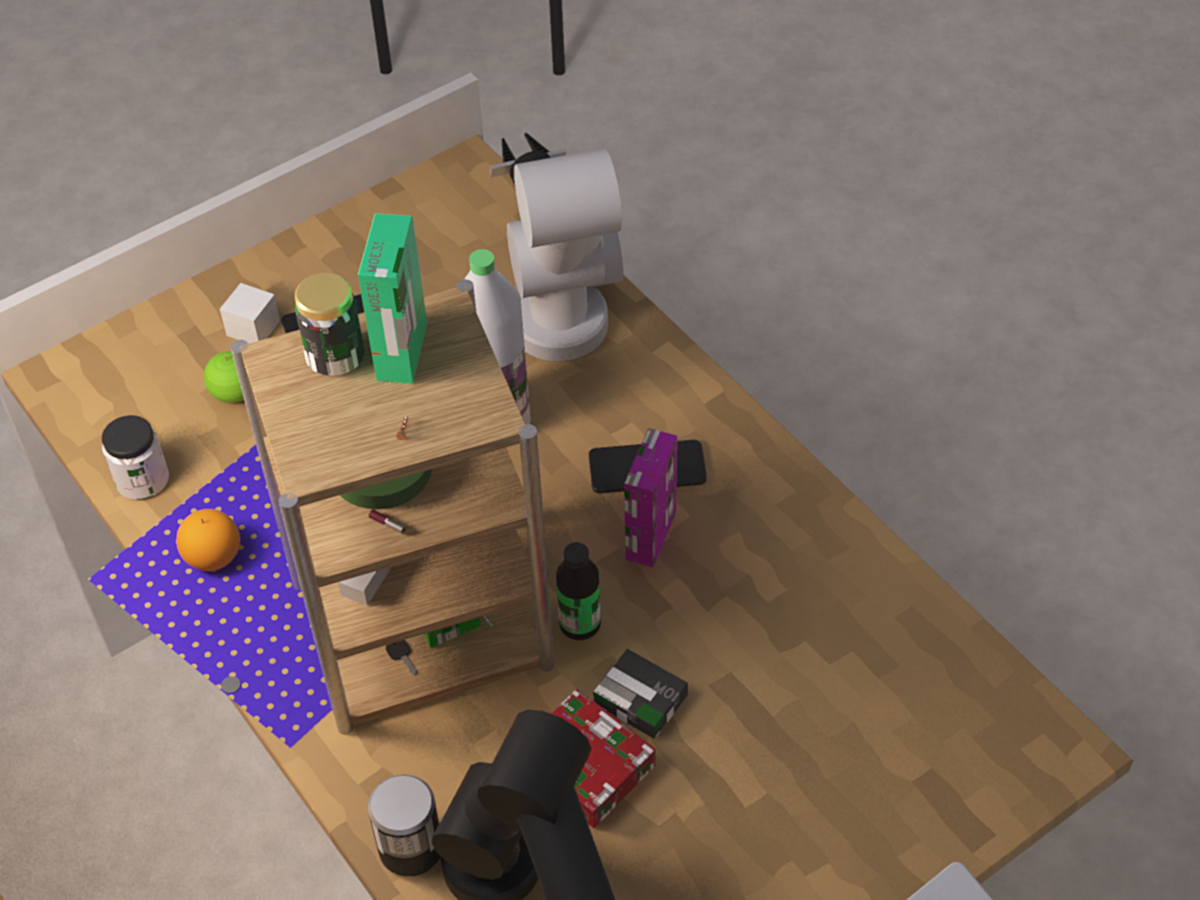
1. Depth ordering question: the can at (404, 824) in front of the jar at (134, 457) relative to the camera? Reply YES or NO.
YES
2. Depth estimate for the block at (250, 314), please. (Unit: feet)
approximately 8.5 feet
3. Now determine: pixel (870, 752) or pixel (477, 37), which is farther from the camera?
pixel (477, 37)
4. Pixel (585, 720): more than 10 feet from the lens or not? Reply YES or NO.
NO
5. Which is the more distant of pixel (427, 422) and pixel (9, 305)?
pixel (9, 305)
6. How far off is pixel (293, 378) from whoever took this picture, in feet?
approximately 6.5 feet
7. distance the block at (250, 314) and the jar at (134, 457)
(Unit: feet)
approximately 1.0 feet
